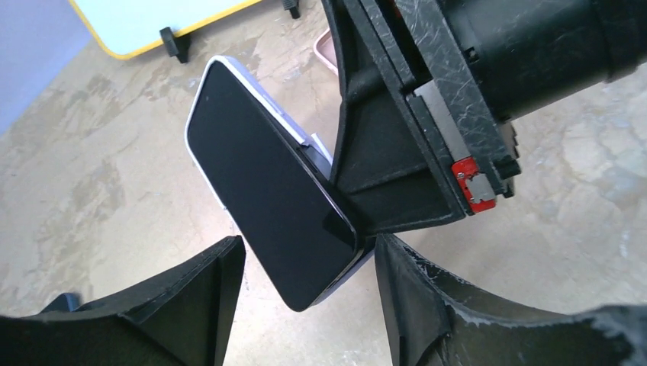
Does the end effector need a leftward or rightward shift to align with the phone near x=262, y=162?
Left, no doubt.
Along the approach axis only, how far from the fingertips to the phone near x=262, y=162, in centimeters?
I'd say 4.5 cm.
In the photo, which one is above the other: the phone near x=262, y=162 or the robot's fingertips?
The phone near x=262, y=162 appears above the robot's fingertips in the photo.
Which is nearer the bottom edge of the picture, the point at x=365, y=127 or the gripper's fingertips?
The gripper's fingertips are nearer the bottom of the picture than the point at x=365, y=127.
